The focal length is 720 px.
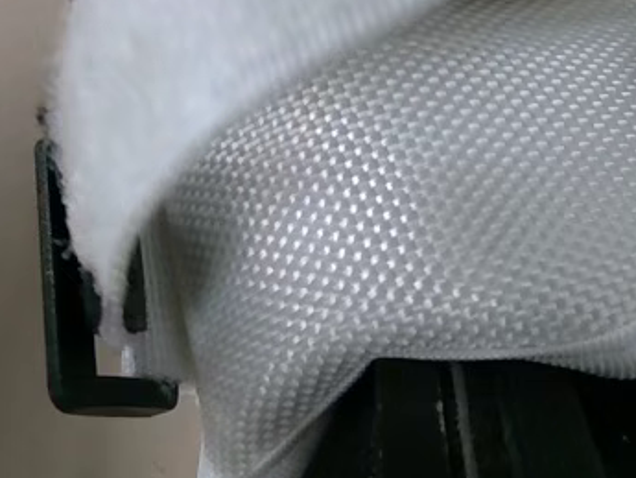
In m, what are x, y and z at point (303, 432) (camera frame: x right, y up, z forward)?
(-0.001, -0.018, 0.069)

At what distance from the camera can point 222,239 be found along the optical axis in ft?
0.24

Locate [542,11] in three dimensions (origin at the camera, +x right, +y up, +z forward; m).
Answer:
(0.025, 0.025, 0.080)

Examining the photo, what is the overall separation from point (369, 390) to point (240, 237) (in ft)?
0.07

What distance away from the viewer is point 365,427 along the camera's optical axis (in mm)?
64

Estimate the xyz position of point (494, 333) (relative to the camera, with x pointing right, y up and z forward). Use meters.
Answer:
(0.015, -0.008, 0.062)

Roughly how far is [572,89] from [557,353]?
2.8 cm

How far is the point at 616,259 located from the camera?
6.5 cm

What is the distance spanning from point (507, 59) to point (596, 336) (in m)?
0.03

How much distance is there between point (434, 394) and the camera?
0.06 m

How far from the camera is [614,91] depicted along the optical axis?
7.4 centimetres

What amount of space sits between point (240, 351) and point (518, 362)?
2.6 cm

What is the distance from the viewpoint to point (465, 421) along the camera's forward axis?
60mm

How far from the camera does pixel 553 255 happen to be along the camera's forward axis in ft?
0.21

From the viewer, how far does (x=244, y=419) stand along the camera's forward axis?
0.230 feet

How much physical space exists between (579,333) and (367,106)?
30 millimetres

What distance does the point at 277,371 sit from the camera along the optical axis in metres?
0.07
